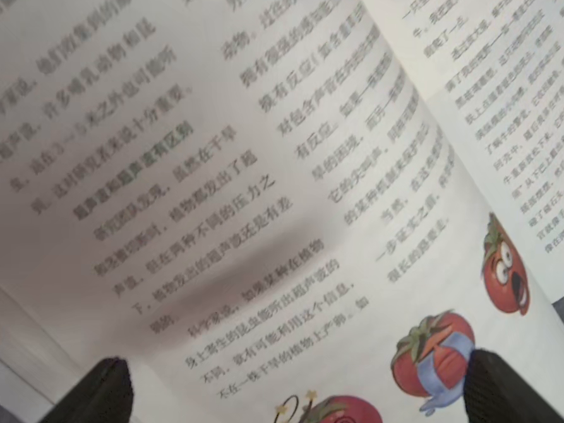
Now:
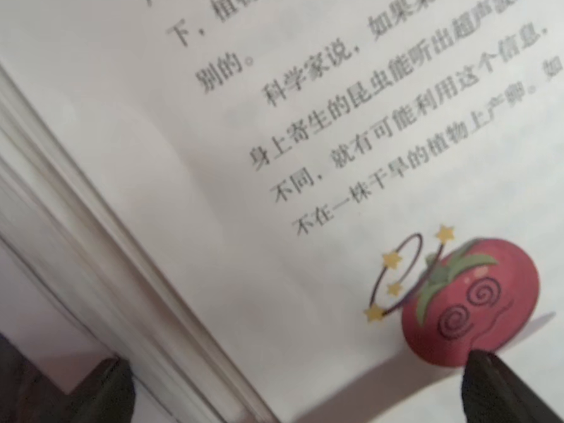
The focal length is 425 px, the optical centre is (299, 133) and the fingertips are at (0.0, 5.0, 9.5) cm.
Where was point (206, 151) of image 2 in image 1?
[161, 361]
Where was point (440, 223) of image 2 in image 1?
[307, 389]
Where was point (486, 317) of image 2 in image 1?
out of view
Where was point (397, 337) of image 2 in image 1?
out of view
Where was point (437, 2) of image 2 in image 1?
[280, 282]
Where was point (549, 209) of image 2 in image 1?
[378, 377]
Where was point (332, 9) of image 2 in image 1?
[220, 291]
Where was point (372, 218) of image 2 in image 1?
[264, 389]
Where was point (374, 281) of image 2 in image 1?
[272, 421]
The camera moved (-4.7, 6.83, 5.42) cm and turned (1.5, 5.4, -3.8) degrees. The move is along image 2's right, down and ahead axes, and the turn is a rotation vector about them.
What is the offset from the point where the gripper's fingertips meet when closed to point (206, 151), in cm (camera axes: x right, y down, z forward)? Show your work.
In image 1: (161, 361)
Lens distortion: small, but non-square pixels can throw off triangulation
Estimated depth ≈ 8.4 cm
Right of the camera = (x - centre x) × depth / focal length = (206 - 299) × 8.4 / 425 = -1.8 cm
Down from the camera = (y - centre y) × depth / focal length = (151 - 133) × 8.4 / 425 = 0.4 cm
Offset = (right, down, depth) - fingertips = (-1.8, 0.4, 8.4) - (0.0, 5.0, 9.5) = (-1.8, -4.6, -1.1) cm
Between the fingers? no
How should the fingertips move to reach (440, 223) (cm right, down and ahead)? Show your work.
In image 1: (307, 389)
Lens distortion: small
Corrected for the turn = (307, 389) rotated by (-1.5, -5.4, 3.8) degrees = (249, 404)
Disparity in x = 249 - 440 = -191 px
Pixels from centre = 249 - 299 = -50 px
Depth = (focal length × move right - pixels from centre × move ahead) / disparity = (425 × (-4.7) - (-50) × 5.42) / (-191) = (-1997.5 - (-271)) / (-191) = -1726.5 / (-191) = 9.0 cm
Right of the camera = (x - centre x) × depth / focal length = (440 - 299) × 9.0 / 425 = 3.0 cm
Down from the camera = (y - centre y) × depth / focal length = (223 - 133) × 9.0 / 425 = 1.9 cm
Offset = (right, down, depth) - fingertips = (3.0, 1.9, 9.0) - (0.0, 5.0, 9.5) = (3.0, -3.1, -0.5) cm
Between the fingers? no
